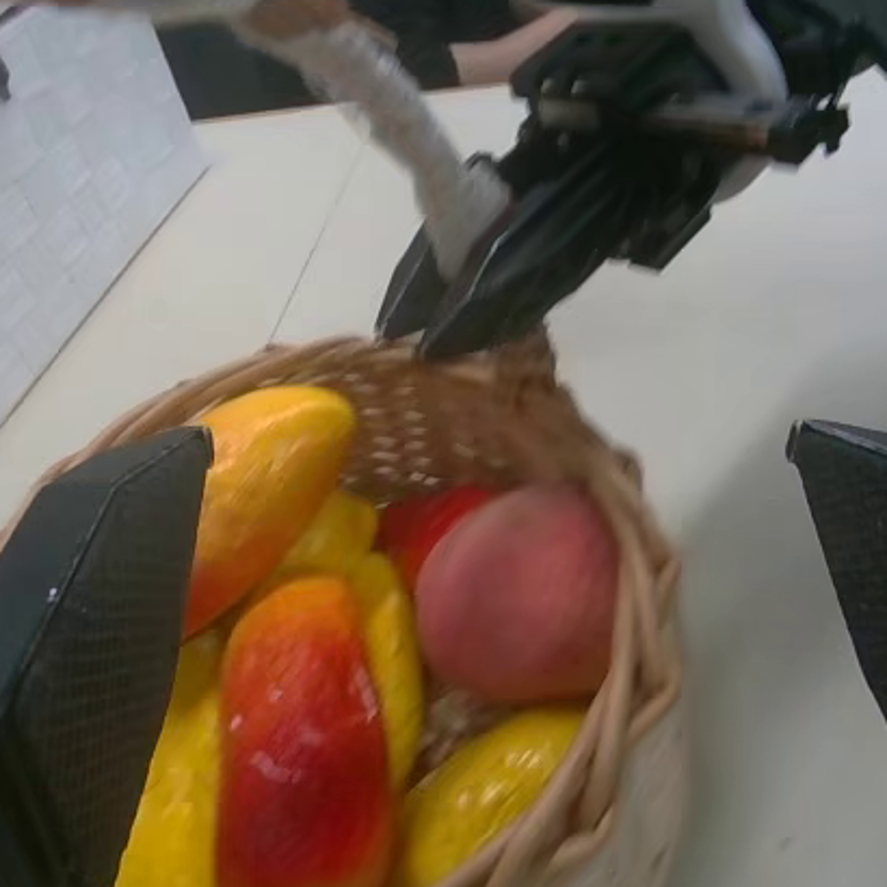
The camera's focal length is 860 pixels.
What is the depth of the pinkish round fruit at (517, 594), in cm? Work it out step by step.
Real size ≈ 6.0 cm
Endpoints: (517, 490), (517, 704)
Size in the image = 704 - 490 = 214 px
Distance = focal length * real size / size in the image = 860 * 6.0 / 214 = 24.1 cm
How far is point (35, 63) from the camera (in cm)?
46.4
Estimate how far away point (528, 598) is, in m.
0.222
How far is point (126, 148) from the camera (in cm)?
54.0
